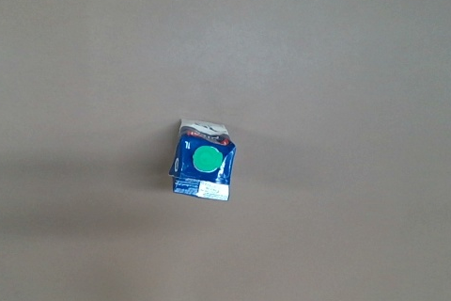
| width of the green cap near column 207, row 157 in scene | 3.5 centimetres |
